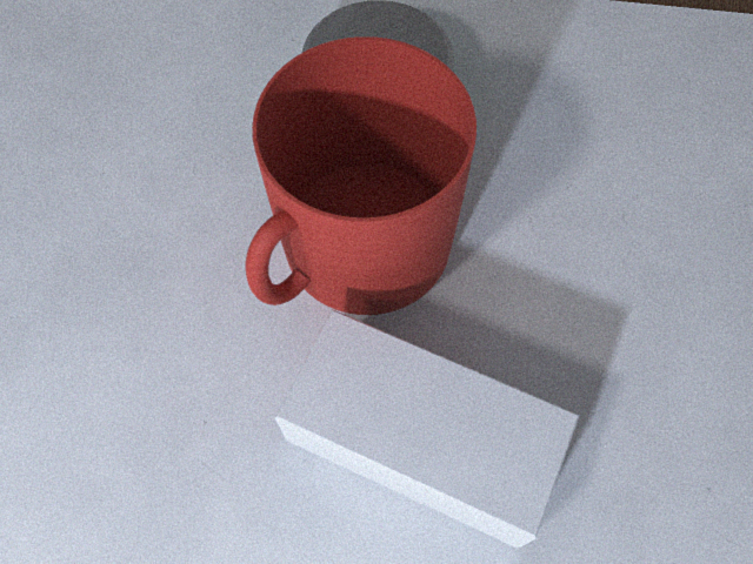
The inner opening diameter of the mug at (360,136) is 9.0 centimeters.
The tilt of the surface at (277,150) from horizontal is 89°.
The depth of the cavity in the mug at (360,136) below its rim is 9.7 centimeters.
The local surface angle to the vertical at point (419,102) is 1°.
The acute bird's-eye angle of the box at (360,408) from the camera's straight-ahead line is 65°.
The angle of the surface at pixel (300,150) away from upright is 1°.
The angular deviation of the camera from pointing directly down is 24°.
